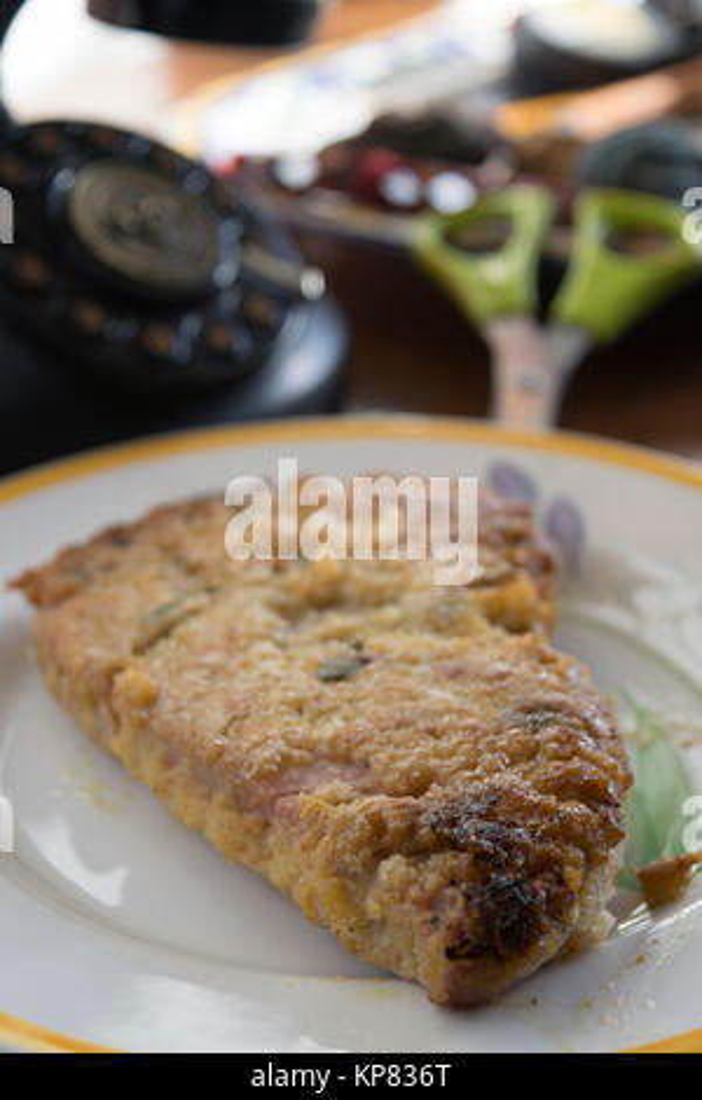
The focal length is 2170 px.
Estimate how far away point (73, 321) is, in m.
0.603
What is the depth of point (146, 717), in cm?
47.6
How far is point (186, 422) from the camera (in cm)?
62.4
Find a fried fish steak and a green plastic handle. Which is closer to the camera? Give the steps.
Fried fish steak: pixel (356, 736), depth ≈ 45.3 cm
Green plastic handle: pixel (494, 265), depth ≈ 69.9 cm
Comparison: 45.3 < 69.9
Closer: fried fish steak
